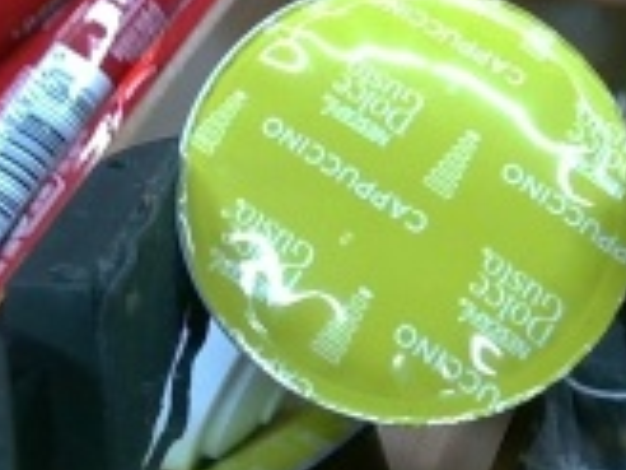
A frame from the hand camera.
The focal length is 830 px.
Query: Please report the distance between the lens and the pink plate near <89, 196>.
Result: I don't see any pink plate in this image.
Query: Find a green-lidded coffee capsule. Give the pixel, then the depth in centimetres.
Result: <410, 196>, 9 centimeters
